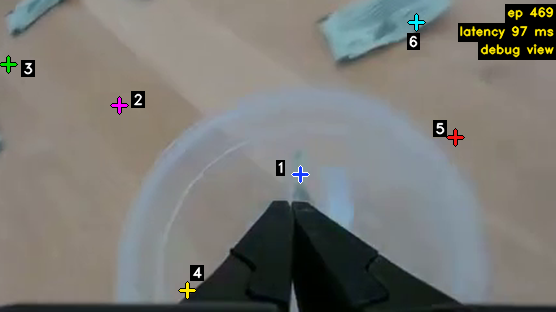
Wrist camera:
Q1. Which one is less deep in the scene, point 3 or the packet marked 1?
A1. The packet marked 1, it seems.

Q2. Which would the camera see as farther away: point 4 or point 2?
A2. My answer is point 2.

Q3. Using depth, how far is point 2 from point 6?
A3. I'd say 16.2 centimeters.

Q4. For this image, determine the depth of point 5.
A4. Approximately 17.7 centimeters.

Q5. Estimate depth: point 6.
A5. 20.3 centimeters, roughly.

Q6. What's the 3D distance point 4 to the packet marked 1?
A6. 6.9 centimeters

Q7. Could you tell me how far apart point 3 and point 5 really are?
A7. That's roughly 28.5 centimeters.

